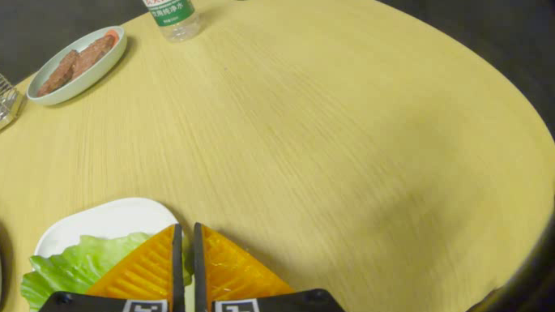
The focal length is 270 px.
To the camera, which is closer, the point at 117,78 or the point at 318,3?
the point at 117,78

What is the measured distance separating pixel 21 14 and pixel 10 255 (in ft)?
2.259

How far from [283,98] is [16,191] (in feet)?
1.095

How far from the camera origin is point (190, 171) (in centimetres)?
20.4

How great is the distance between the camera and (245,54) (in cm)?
29.2

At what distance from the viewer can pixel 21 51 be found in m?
0.411

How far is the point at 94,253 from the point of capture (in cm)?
14.1

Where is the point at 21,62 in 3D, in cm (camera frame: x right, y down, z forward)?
(-68.7, -28.9, 43.2)

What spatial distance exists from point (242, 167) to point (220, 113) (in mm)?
72

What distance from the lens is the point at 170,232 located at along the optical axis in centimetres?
13.3

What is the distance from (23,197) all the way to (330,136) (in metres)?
0.333

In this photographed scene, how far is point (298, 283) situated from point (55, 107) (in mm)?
411

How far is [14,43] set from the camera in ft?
1.248

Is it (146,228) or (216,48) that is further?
(216,48)

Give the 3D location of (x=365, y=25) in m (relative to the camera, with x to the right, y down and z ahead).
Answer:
(0.131, -0.186, 0.303)

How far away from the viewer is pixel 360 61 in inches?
10.16

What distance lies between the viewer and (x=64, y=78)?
1.034ft

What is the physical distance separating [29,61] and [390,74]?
0.836 meters

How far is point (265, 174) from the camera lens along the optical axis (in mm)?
195

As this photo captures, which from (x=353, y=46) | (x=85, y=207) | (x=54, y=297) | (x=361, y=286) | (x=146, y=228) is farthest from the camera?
(x=353, y=46)

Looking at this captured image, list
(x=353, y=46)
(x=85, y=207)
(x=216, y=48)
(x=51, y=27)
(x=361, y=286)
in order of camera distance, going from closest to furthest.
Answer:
(x=361, y=286) < (x=85, y=207) < (x=353, y=46) < (x=216, y=48) < (x=51, y=27)

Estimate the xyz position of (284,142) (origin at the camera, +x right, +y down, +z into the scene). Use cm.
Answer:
(0.6, -1.2, 21.0)

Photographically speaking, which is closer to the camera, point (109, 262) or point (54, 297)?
point (54, 297)
